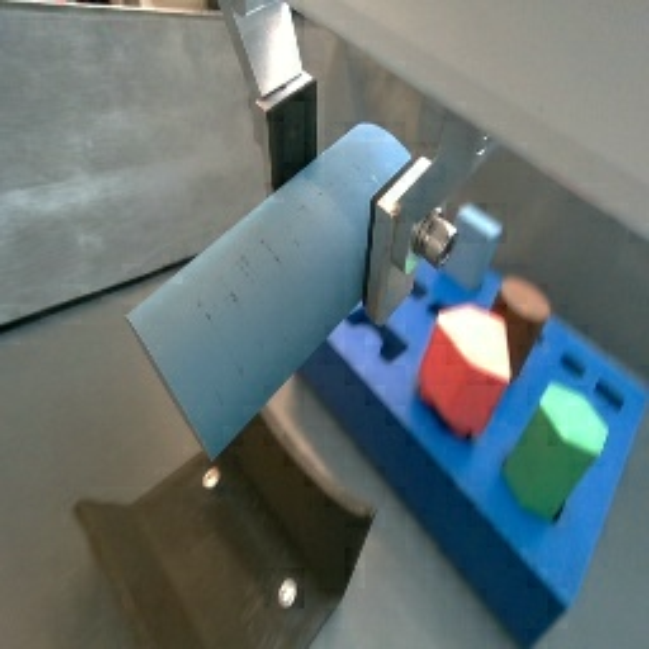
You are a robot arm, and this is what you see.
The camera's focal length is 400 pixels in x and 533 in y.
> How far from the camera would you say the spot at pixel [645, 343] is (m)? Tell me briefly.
Roughly 0.453 m from the viewpoint.
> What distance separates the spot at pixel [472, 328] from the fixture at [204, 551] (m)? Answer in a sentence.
It comes to 0.206 m.
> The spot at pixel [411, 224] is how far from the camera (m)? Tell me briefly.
Depth: 0.117 m.
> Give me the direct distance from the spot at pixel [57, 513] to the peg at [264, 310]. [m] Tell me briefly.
Best guess: 0.213 m.
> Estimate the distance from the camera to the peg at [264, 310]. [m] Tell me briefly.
0.117 m, roughly.
